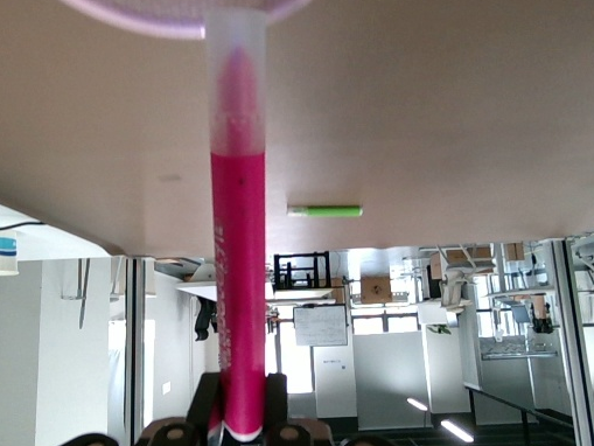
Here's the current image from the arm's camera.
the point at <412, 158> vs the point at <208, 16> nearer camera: point at <208, 16>
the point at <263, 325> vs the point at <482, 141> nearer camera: point at <263, 325>
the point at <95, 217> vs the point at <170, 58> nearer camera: point at <170, 58>
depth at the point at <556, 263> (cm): 125
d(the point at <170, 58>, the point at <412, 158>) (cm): 34
